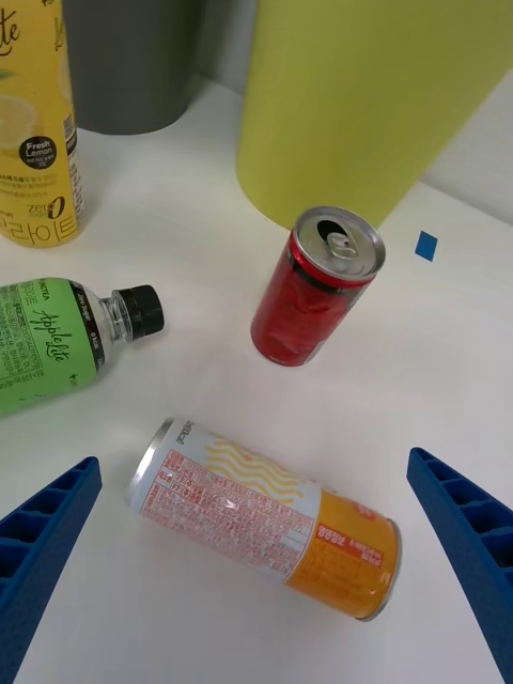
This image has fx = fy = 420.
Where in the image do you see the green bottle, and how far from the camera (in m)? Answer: <45, 344>, 0.20 m
